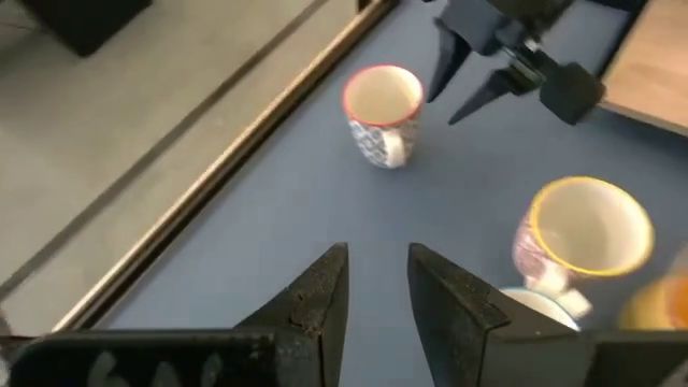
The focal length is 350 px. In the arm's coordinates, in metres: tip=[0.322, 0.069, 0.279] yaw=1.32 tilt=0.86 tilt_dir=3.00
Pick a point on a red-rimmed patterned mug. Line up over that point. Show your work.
Red-rimmed patterned mug: at (382, 108)
Spot straight below the gripper: (392, 348)
Gap right in the image ≈ 0.005 m (measured in the arm's xy plane; from this camera angle, the point appears left of the landing spot)
Gap up in the image ≈ 0.231 m
Image right, in the arm's axes = (cos(yaw), sin(yaw)) = (cos(1.32), sin(1.32)) = (0.248, 0.969)
Image up, in the arm's axes = (-sin(yaw), cos(yaw)) = (-0.969, 0.248)
Move = gap right · image right + gap up · image up = 0.005 · (0.248, 0.969) + 0.231 · (-0.969, 0.248) = (-0.223, 0.062) m
New position = tip + move = (0.322, 0.069) + (-0.223, 0.062) = (0.099, 0.131) m
Distance to move = √((-0.223)² + 0.062²) = 0.231 m
Lined up before moving (within 0.02 m)? 0.231 ≥ 0.02, so no
